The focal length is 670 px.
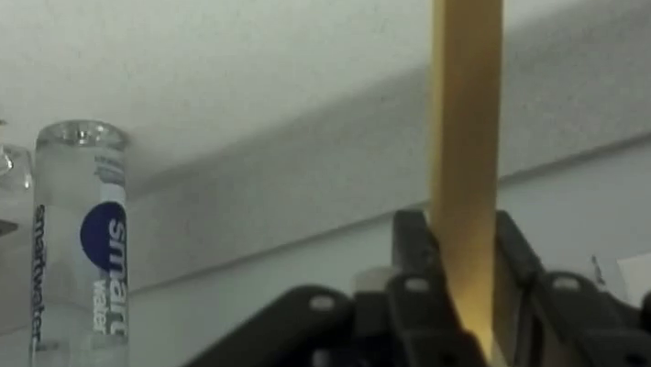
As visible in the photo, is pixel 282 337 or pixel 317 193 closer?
pixel 282 337

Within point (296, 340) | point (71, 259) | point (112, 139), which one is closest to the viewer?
point (296, 340)

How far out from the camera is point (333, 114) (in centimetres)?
61.8

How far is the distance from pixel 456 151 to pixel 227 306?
1.823ft

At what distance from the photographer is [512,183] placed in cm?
54.0

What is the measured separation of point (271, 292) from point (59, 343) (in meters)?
0.199

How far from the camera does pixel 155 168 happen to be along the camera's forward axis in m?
0.698

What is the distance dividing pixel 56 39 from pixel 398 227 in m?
0.382

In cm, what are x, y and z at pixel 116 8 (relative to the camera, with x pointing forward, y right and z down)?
(44.1, -13.8, -11.5)

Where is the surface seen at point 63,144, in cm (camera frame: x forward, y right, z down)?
(58.3, -22.7, -3.4)

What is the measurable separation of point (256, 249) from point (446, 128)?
530 millimetres

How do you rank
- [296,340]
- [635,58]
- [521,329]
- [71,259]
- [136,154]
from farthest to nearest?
[136,154]
[71,259]
[635,58]
[521,329]
[296,340]

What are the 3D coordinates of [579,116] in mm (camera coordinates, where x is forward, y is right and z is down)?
(514, 195, -52)

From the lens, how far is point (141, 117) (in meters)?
0.592

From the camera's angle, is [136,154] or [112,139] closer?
[112,139]

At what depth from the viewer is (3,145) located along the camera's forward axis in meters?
0.605

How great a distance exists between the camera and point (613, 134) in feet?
1.639

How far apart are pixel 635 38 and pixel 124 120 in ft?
1.385

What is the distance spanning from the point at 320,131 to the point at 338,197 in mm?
67

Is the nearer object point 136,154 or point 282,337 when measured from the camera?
point 282,337

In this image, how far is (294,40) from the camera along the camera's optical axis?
505 mm

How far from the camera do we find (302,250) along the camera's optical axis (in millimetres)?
638

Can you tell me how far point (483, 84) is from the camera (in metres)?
0.141
